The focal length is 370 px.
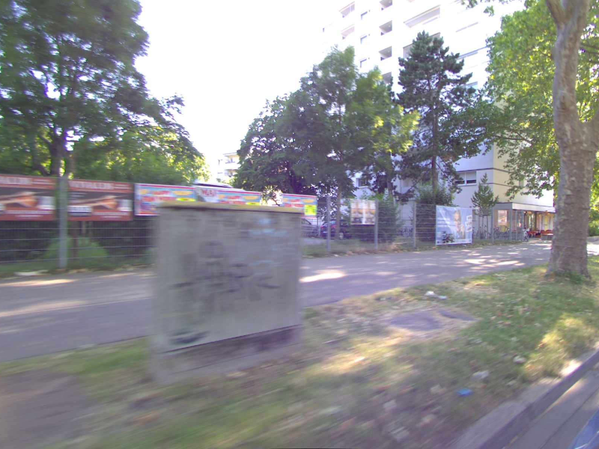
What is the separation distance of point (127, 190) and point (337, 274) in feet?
18.1

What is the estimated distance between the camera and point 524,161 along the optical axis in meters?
27.4

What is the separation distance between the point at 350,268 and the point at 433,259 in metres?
3.82

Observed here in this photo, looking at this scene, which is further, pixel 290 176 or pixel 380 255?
pixel 290 176

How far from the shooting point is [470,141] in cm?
2853

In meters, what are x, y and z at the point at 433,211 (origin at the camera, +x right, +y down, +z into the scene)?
(7.10, -0.65, 19.31)

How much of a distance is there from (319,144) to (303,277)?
29.7 ft

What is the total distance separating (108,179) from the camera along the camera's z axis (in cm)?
949

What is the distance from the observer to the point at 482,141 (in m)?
27.6

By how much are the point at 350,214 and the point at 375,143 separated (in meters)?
3.26

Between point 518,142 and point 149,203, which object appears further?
point 518,142

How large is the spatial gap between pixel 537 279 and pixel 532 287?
34.6 inches

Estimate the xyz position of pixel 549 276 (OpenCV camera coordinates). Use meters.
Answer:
(5.30, 1.06, 7.66)

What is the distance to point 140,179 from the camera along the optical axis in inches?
375

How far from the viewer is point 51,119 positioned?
937cm

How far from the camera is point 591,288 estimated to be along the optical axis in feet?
22.6

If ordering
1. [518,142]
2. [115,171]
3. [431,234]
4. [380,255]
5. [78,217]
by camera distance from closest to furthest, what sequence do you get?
[78,217] < [115,171] < [380,255] < [431,234] < [518,142]

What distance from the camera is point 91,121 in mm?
9569

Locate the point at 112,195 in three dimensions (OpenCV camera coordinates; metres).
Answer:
(-4.13, -0.63, 8.40)

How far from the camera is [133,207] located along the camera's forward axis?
9205 mm

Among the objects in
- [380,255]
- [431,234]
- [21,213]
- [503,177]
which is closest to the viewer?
[21,213]

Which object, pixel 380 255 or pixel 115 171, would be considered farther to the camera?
pixel 380 255

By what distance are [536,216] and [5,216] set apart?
4555cm
